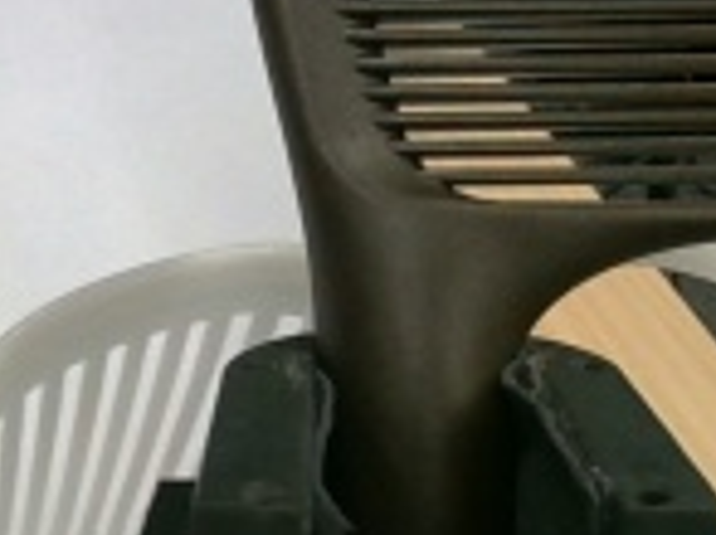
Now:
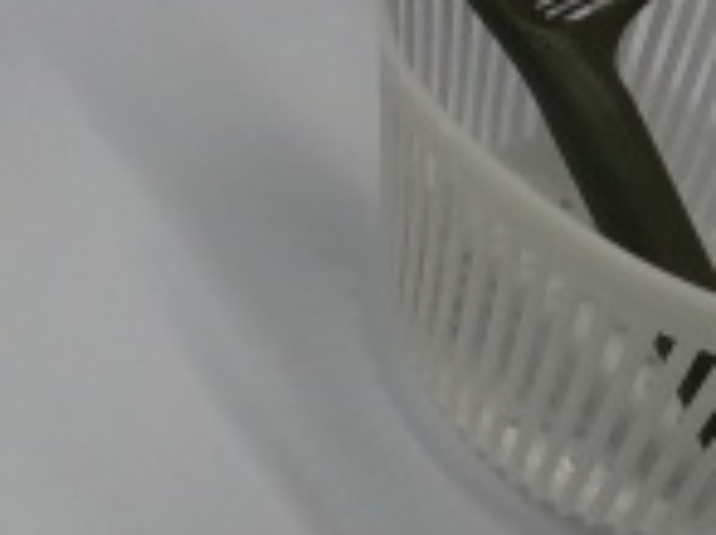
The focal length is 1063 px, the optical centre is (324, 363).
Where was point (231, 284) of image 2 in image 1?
out of view
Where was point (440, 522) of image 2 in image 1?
out of view
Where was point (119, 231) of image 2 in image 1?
out of view
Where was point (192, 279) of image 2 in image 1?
out of view
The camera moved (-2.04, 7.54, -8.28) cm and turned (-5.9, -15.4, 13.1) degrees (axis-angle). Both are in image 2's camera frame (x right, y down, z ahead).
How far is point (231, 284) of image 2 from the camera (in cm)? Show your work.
Match in image 1: out of view, so can't triangulate
Estimated depth ≈ 28.3 cm
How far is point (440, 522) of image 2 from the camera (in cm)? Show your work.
Match in image 1: out of view, so can't triangulate
Estimated depth ≈ 24.5 cm
